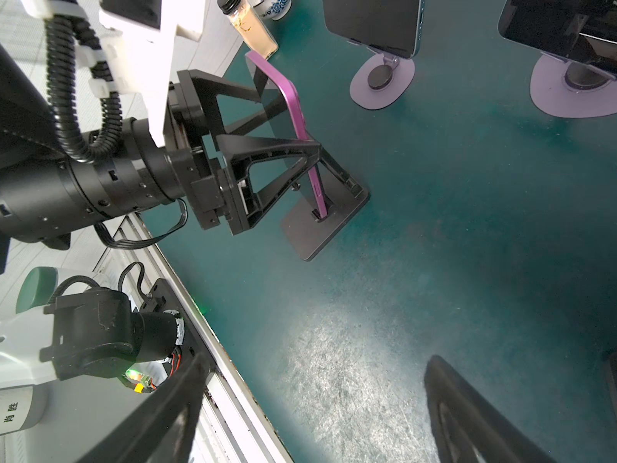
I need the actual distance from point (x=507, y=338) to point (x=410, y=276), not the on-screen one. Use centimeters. 9.0 cm
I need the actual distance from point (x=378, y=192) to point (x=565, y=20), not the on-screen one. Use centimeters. 19.7 cm
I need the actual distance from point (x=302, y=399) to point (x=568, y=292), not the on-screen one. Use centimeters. 26.5 cm
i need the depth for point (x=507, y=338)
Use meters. 0.218 m
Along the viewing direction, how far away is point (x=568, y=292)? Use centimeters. 20.5 cm
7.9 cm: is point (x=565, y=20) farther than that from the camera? Yes
